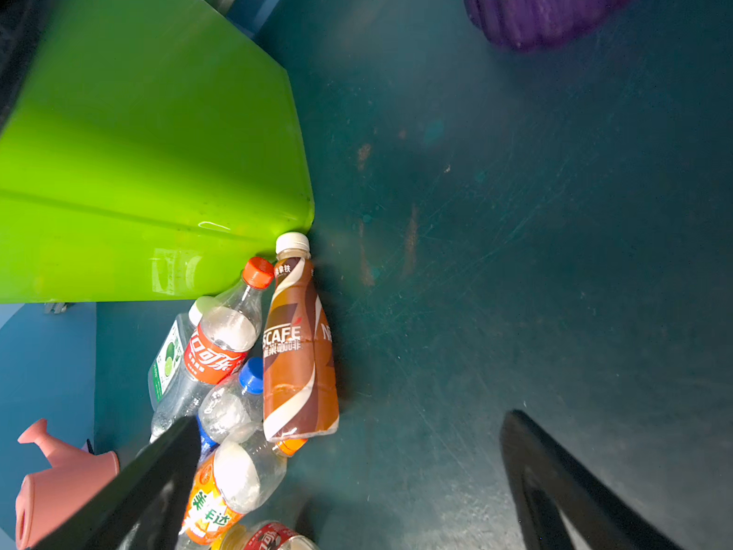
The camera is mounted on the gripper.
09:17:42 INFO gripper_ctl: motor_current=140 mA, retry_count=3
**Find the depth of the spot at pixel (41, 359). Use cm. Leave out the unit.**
66.3

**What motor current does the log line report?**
140 mA

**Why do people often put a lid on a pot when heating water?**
The lid keeps heat in, so the water boils sooner.

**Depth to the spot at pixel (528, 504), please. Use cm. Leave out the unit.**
9.0

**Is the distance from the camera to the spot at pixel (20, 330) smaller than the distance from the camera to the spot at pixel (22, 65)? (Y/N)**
N

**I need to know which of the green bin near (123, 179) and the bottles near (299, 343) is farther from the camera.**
bottles

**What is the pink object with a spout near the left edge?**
It looks like a watering can.

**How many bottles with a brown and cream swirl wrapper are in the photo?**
Just one

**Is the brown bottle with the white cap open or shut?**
Shut

